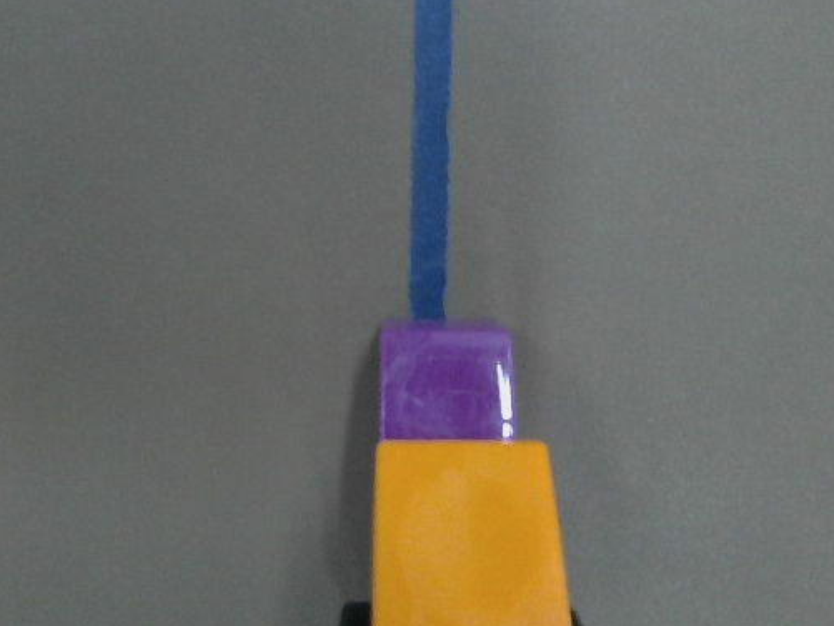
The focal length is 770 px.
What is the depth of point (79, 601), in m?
0.206
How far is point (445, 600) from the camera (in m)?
0.132
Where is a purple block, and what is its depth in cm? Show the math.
Location: (443, 382)
Opposite edges: (379, 382), (512, 380)
Size in the image = √((512 − 379)² + (382 − 380)²) = 133 px
Real size ≈ 3.1 cm
Distance from the camera = focal length × real size / size in the image = 770 × 3.1 / 133 = 17.9 cm
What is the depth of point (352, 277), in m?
0.203
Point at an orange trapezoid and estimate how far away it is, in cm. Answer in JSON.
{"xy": [463, 536], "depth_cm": 13.6}
